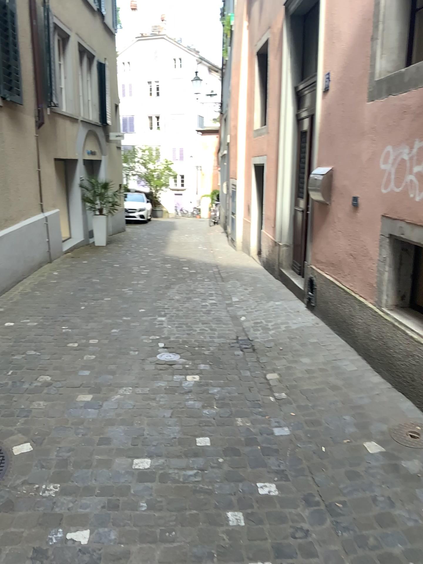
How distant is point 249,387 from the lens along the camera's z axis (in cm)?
328

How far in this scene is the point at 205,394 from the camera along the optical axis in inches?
125

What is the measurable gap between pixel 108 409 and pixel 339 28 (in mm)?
3789

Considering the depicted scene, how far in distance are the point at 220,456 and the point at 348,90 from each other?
317cm

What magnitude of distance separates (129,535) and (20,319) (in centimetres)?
317

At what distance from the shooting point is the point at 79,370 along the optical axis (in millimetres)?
3475

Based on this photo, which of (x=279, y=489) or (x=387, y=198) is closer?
(x=279, y=489)

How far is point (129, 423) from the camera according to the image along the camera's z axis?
276 cm

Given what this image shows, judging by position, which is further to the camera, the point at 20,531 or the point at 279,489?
the point at 279,489

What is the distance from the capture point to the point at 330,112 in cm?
450

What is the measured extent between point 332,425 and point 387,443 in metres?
0.32

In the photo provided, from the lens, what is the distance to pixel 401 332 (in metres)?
3.12

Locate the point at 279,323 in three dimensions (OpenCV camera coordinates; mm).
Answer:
(679, 472, 4617)

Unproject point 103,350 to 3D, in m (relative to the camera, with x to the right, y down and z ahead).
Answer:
(-0.88, 0.62, 3.88)

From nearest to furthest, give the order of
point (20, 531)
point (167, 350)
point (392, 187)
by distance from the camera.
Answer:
point (20, 531), point (392, 187), point (167, 350)

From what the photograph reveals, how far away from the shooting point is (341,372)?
3455mm

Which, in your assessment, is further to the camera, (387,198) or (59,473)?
(387,198)

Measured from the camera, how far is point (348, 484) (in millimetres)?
2238

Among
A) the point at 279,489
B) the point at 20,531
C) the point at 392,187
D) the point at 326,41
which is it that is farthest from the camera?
the point at 326,41

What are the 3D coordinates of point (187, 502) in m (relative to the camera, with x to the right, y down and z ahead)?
(-0.10, 1.02, 2.11)

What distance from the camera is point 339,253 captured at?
427cm

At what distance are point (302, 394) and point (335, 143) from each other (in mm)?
2436

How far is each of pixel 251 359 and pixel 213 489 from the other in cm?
164
